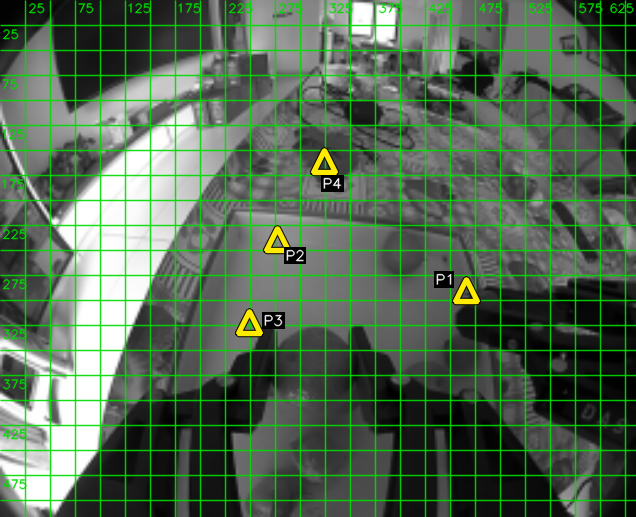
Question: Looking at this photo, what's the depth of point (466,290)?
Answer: Point (466,290) sits about 173 mm away.

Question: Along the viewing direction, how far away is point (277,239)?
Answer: 220 mm from the camera.

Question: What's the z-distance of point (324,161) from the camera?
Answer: It's about 292 mm away.

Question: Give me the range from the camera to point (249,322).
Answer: 174 mm.

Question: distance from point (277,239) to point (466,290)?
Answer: Estimated: 173 mm.

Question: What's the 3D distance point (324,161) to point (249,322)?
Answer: Just about 224 mm.

